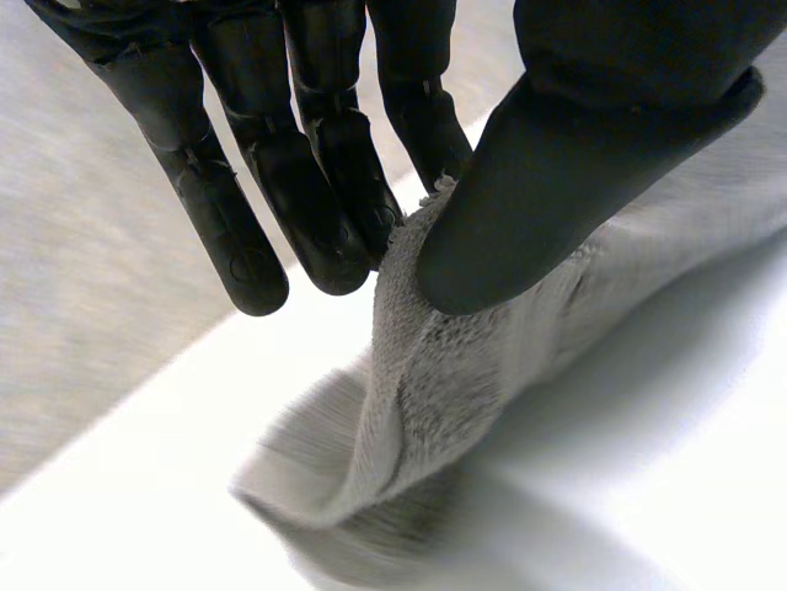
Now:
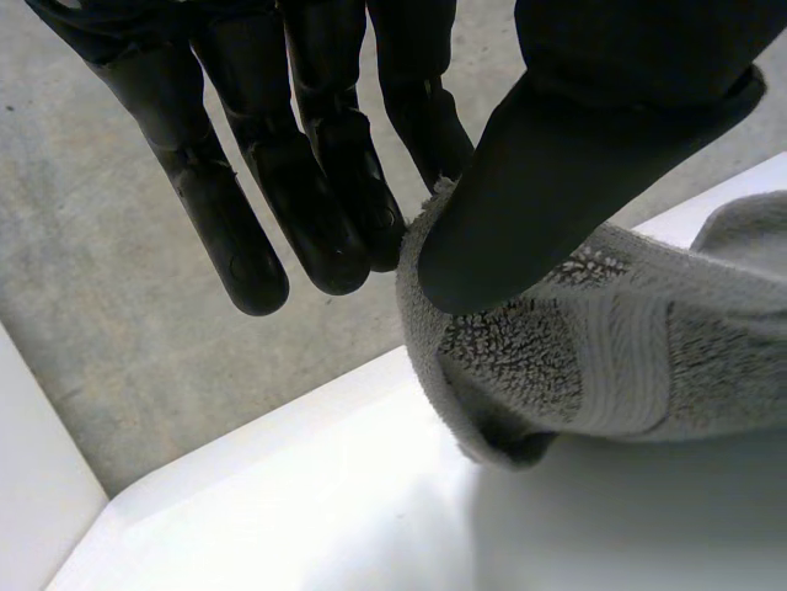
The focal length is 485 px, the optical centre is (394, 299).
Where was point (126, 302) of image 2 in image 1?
out of view
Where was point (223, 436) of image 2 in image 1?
out of view
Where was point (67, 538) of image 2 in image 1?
out of view
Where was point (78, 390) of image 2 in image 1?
out of view
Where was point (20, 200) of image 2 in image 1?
out of view
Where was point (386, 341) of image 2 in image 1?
[158, 362]
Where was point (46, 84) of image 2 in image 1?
out of view
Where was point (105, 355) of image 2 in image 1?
out of view
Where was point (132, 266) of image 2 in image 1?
out of view
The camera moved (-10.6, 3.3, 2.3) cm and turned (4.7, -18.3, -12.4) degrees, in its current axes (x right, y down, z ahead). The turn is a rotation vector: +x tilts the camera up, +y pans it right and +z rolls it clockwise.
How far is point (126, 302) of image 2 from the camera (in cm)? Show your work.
Match in image 1: out of view, so can't triangulate
Depth ~ 60.5 cm
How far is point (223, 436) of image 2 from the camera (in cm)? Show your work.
Match in image 1: out of view, so can't triangulate
Depth ~ 64.1 cm
